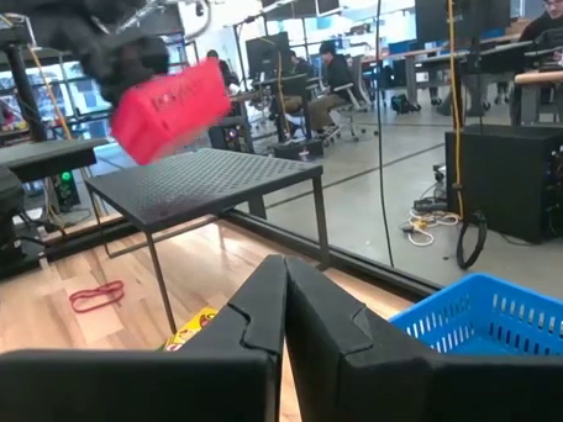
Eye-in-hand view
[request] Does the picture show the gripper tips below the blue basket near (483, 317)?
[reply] Nope.
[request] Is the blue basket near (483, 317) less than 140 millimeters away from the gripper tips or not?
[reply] Nope.
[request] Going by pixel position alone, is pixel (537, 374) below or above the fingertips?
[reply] Below.
